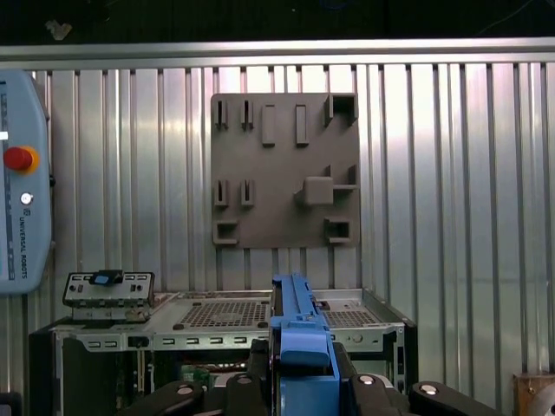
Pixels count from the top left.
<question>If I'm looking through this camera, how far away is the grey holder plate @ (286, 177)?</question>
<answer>around 47.9 centimetres</answer>
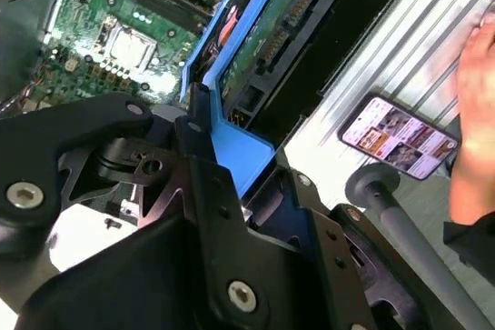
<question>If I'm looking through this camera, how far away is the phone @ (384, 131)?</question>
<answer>around 48.3 centimetres</answer>
